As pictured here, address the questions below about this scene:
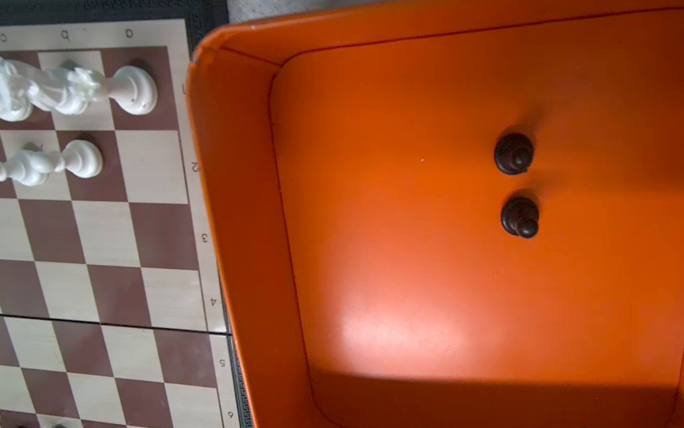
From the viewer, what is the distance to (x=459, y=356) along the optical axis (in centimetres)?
17.4

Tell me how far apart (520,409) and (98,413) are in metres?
0.240

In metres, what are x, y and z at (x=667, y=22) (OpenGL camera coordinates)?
(0.119, 0.066, -0.124)

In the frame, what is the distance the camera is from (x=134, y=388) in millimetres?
219

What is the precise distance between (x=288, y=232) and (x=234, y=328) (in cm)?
5.8

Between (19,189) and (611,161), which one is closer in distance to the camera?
(611,161)

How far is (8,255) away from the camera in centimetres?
21.9

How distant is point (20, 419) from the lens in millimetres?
249

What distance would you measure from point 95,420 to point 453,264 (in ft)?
0.748

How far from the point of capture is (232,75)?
0.140 m

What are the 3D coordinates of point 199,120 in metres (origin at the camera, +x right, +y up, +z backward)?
(-0.043, 0.027, -0.125)

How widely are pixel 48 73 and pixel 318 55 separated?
110mm

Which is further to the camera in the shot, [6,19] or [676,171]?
[6,19]

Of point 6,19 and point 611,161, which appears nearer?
point 611,161

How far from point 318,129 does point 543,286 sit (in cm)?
12.1

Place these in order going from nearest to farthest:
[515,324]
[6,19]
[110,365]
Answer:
[515,324] < [6,19] < [110,365]

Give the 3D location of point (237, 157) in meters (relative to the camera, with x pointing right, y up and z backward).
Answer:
(-0.037, 0.019, -0.147)

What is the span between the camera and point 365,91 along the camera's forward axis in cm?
16.1

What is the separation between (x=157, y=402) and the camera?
0.217 metres

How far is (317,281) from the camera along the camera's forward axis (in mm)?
186

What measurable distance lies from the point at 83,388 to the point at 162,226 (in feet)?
0.380

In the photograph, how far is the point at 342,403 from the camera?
7.82 inches

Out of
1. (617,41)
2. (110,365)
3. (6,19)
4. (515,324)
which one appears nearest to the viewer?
(617,41)
